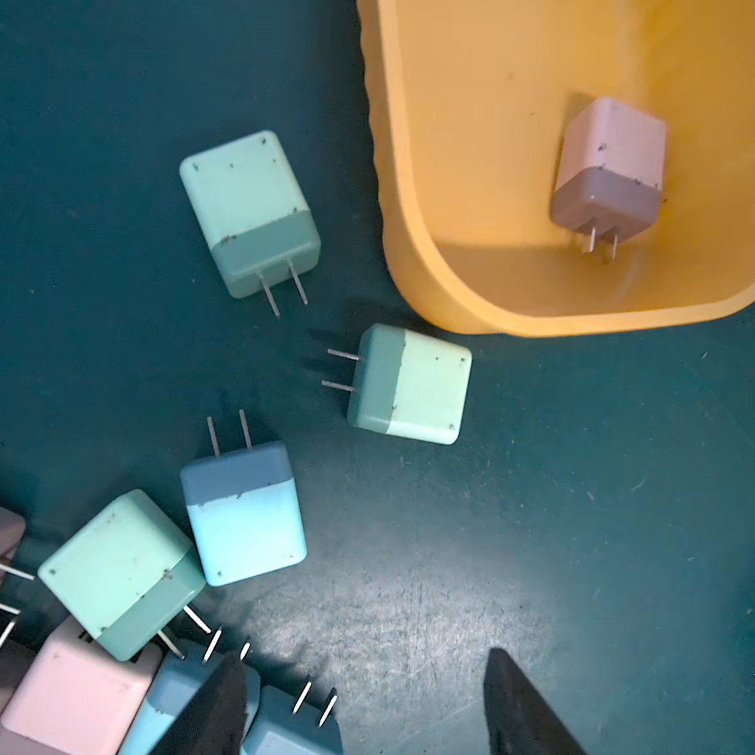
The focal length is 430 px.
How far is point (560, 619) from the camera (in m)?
0.222
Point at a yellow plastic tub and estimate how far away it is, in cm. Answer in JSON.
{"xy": [485, 72], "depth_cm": 20.1}
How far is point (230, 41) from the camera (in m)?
0.182
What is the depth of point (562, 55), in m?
0.208
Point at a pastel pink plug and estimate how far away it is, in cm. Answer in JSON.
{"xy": [77, 699], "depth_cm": 15.7}
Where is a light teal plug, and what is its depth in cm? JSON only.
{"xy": [247, 200], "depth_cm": 16.1}
